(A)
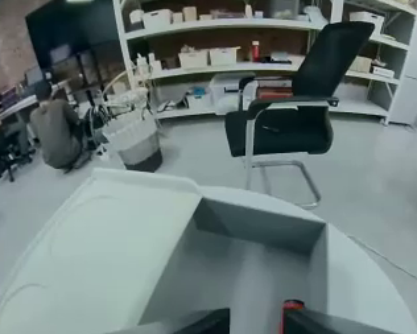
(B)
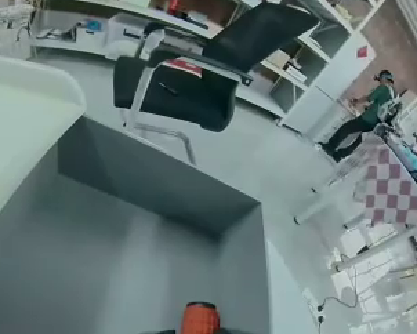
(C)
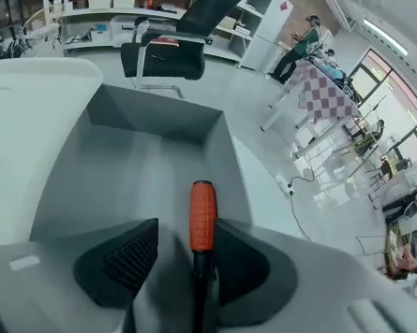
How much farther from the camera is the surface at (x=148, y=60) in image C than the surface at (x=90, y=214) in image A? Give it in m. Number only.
0.451
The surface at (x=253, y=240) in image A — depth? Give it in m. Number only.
0.210
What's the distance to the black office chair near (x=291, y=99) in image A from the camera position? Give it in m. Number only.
0.717
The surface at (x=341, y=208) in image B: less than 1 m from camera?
No
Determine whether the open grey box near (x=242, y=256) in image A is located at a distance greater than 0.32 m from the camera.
No
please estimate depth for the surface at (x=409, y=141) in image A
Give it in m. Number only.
1.576
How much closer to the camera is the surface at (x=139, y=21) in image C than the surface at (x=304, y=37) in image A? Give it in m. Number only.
1.508
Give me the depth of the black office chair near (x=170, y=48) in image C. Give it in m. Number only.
0.822
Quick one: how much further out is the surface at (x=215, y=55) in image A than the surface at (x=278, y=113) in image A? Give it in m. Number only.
0.770
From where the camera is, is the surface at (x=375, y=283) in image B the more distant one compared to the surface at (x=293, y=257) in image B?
Yes
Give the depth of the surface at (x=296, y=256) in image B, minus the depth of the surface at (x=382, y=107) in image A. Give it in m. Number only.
-0.792
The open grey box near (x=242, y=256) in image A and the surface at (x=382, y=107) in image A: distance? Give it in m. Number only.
2.952
